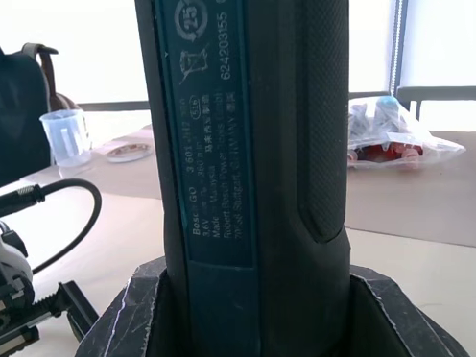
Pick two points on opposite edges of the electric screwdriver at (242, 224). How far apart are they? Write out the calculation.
Physical size ≈ 3.3 cm
Edge pixels: (164, 225), (342, 224)
Size in the image = √((342 - 164)² + (225 - 224)²) = 178 px
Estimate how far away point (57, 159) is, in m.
0.720
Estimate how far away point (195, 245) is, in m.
0.067
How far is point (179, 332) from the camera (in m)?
0.077
